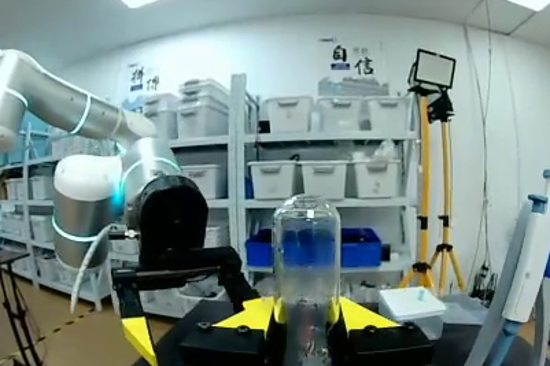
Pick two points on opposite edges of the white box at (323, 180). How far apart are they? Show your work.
Real span: about 24.4 cm
Opposite edges: (303, 180), (344, 180)
Span in the image = 344 - 303 = 41 px
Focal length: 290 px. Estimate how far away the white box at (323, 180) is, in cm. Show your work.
Distance = focal length * real span / span in the image = 290 * 24.4 / 41 = 172.6 cm
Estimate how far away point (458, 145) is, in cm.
226.0
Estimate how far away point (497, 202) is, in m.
2.248
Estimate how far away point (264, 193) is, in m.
1.782
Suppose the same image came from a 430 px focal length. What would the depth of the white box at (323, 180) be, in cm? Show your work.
Distance = focal length * real span / span in the image = 430 * 24.4 / 41 = 255.9 cm
